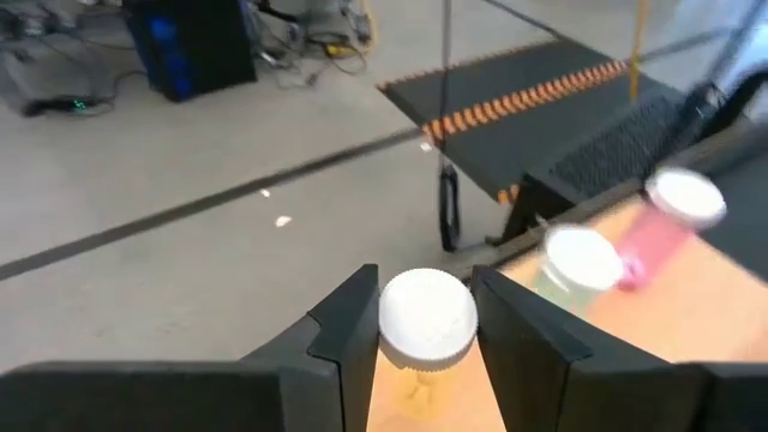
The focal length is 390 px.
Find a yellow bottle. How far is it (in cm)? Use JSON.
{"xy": [427, 318], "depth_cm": 9.5}
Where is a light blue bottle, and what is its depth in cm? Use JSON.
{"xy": [580, 267], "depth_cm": 13.7}
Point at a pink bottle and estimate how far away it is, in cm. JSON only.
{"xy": [672, 222], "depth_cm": 16.4}
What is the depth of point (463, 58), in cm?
227.9
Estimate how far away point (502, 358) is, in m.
0.082
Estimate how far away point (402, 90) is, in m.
2.014
